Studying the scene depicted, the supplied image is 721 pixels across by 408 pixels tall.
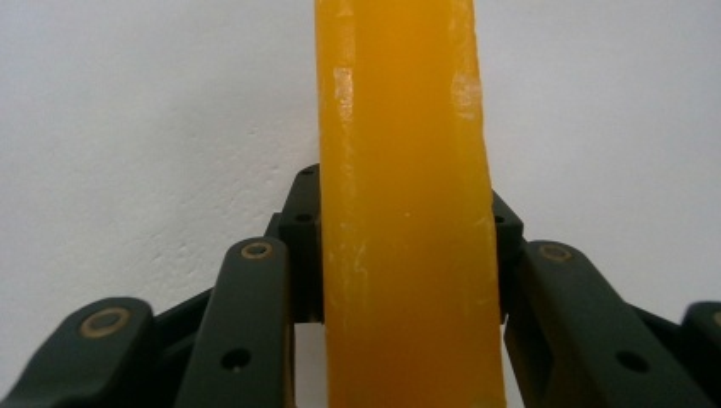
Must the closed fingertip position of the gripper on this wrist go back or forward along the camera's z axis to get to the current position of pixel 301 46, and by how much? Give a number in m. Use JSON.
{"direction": "forward", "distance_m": 0.029}

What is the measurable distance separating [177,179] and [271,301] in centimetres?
8.6

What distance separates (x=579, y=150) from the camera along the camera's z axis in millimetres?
135

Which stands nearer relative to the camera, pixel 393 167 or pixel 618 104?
pixel 393 167

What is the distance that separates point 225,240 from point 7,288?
2.86 inches

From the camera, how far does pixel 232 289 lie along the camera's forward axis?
0.07 meters

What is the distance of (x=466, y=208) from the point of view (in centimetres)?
7.3

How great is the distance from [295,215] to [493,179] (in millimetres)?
79

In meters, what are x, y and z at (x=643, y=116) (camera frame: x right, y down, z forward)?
(0.106, -0.033, 0.138)

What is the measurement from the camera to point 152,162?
12.9 cm

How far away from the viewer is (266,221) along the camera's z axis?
0.419ft

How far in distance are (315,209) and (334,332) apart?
3.0 centimetres

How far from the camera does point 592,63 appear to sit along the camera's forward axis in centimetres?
14.0

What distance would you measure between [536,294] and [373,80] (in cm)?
5.3

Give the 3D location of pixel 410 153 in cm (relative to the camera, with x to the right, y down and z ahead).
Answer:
(1.0, -1.0, 7.4)

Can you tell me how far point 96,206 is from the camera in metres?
0.13

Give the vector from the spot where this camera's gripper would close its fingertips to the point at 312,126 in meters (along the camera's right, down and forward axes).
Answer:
(-0.022, -0.023, 0.025)

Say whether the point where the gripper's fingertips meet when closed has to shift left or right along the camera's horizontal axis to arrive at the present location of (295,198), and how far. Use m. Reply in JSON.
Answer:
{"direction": "left", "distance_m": 0.021}

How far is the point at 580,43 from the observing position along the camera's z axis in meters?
0.14

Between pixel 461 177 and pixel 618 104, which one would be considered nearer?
pixel 461 177

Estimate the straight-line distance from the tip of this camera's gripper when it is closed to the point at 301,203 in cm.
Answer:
2.5

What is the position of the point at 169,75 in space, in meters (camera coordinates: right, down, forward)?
(-0.070, -0.047, 0.134)

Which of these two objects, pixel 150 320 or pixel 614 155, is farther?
pixel 614 155

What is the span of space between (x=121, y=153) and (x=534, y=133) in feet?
0.49

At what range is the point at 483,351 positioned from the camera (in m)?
0.07
